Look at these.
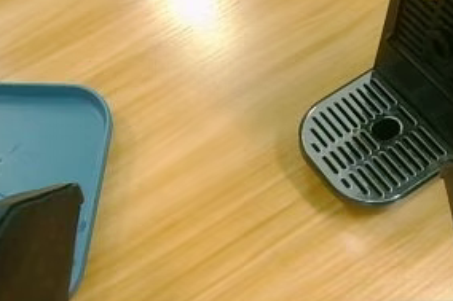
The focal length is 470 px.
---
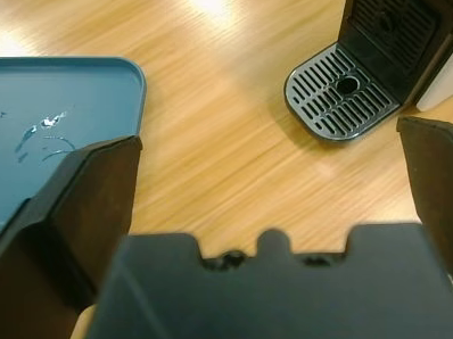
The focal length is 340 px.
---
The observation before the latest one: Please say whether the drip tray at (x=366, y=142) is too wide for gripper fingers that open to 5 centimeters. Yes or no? yes
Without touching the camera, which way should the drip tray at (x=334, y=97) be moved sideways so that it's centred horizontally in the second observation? left
